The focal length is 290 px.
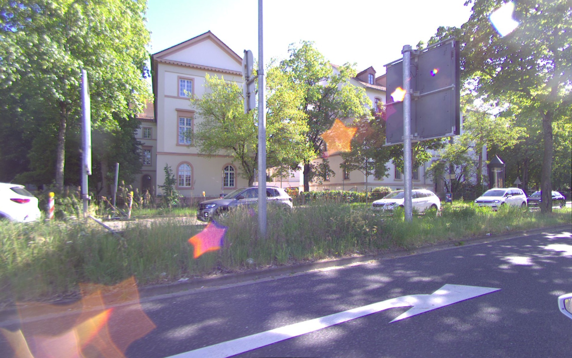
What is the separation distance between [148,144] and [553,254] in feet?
167

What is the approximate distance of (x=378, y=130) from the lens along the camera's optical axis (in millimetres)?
24310

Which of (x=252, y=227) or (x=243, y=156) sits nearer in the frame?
(x=252, y=227)

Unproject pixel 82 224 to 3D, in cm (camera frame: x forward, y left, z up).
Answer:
(534, 373, -75)

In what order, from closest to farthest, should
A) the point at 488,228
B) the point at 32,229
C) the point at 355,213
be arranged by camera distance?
1. the point at 32,229
2. the point at 355,213
3. the point at 488,228

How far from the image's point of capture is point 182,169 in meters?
26.8

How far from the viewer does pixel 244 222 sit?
5833 mm

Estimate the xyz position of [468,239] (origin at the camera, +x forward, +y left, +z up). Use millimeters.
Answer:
(7956, -4880, -1515)

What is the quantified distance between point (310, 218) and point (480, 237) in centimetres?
533

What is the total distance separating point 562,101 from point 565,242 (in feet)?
32.3

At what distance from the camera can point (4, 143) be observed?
2950cm

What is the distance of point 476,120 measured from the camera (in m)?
27.4

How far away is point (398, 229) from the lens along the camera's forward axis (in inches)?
272

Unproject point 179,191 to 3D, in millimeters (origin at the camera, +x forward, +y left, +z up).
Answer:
(26438, 9770, -898)

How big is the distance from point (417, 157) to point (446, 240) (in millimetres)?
22557

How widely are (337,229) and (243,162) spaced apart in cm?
2131

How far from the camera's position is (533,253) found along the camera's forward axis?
642cm

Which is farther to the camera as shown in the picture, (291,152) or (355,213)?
(291,152)

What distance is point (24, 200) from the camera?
854cm

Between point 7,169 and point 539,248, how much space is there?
1701 inches

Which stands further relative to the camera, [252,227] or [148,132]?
[148,132]

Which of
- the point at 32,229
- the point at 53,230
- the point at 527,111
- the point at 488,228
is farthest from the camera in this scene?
the point at 527,111

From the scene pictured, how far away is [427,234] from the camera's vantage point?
24.1 feet
